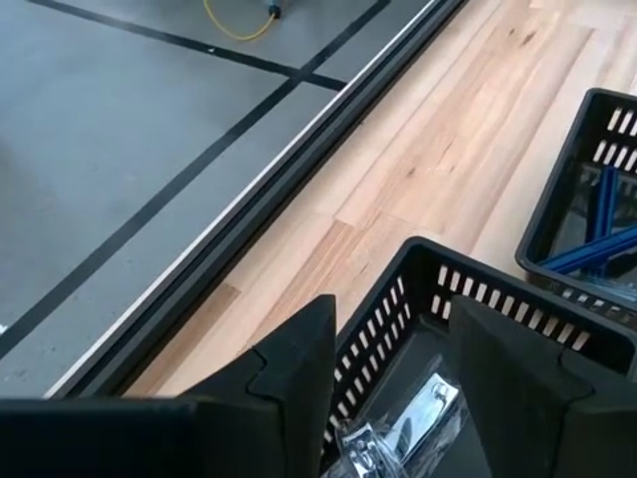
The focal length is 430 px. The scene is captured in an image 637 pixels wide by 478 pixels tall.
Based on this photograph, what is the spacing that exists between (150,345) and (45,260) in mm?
1592

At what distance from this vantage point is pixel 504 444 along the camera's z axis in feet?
0.242

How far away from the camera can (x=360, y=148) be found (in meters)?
0.348

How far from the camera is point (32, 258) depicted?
161.8 cm

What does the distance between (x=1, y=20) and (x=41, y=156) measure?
1589mm

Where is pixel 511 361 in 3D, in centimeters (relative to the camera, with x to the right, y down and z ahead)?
(3.3, 2.1, 6.9)

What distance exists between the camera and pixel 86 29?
2.701m

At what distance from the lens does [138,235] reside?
1.593 meters

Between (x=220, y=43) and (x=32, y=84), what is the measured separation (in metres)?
1.002

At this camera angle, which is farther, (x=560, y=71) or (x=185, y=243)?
(x=185, y=243)

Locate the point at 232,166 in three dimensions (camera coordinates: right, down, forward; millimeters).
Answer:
(-332, -285, 1737)

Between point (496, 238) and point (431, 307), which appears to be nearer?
point (431, 307)

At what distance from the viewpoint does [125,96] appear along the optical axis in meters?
2.184

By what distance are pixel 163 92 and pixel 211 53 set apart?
358 millimetres

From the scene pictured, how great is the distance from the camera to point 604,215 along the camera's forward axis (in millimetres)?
254

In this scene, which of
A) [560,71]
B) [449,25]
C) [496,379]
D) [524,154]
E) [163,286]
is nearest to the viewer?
[496,379]

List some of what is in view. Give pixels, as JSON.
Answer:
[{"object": "black mesh basket", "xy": [512, 312]}]

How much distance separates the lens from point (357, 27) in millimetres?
2273
